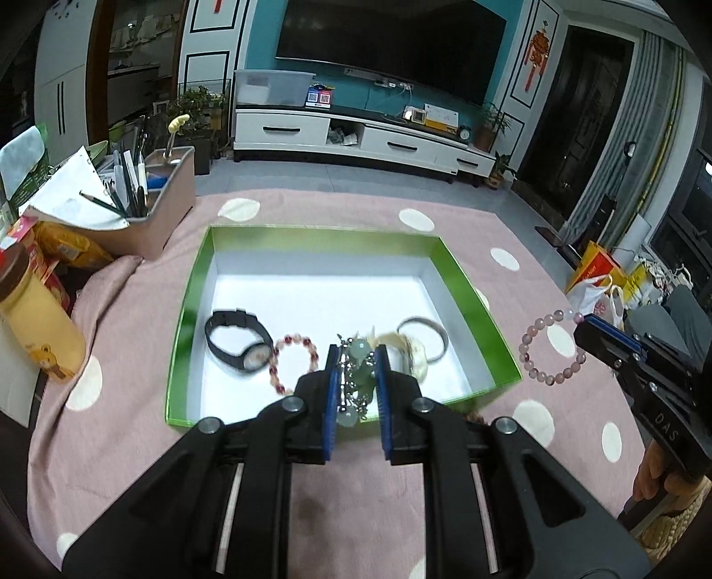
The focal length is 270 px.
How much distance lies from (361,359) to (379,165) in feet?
6.427

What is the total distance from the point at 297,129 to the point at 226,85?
65.8cm

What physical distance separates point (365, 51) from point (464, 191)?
4.426 ft

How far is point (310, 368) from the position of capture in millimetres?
246

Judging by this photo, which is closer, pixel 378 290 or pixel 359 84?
pixel 378 290

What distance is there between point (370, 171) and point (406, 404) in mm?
1926

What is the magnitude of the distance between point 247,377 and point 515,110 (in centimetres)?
286.8

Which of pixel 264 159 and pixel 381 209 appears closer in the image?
pixel 381 209

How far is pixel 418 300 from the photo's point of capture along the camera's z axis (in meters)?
0.345

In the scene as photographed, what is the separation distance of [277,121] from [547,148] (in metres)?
2.658

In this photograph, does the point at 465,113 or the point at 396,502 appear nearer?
the point at 396,502

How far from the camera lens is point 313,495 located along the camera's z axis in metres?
0.164

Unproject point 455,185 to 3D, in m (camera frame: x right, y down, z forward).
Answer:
(0.834, -0.805, 2.077)

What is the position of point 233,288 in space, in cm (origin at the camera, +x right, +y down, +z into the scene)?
(-14.0, 0.7, 29.2)

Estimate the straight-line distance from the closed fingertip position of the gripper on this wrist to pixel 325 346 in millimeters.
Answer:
145

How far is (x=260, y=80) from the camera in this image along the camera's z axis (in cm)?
121.8

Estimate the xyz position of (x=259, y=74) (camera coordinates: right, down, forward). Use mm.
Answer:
(-565, -1222, 1187)

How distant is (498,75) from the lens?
161.2 centimetres

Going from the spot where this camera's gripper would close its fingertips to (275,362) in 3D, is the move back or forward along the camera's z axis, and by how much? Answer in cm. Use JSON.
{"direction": "forward", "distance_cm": 11.2}

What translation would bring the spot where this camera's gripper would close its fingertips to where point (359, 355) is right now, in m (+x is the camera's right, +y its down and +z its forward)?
(0.002, -0.003, -0.015)

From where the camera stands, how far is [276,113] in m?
1.377

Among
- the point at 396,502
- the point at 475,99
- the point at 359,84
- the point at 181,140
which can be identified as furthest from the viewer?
the point at 475,99

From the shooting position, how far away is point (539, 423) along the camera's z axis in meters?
0.240

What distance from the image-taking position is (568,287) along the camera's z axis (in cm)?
130.4

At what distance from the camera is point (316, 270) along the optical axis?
0.328 meters

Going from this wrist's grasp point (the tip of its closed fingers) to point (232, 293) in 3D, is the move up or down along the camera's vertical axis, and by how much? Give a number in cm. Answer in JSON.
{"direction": "up", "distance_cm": 2.3}

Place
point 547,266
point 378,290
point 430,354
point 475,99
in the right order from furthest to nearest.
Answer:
point 475,99 > point 547,266 > point 378,290 > point 430,354
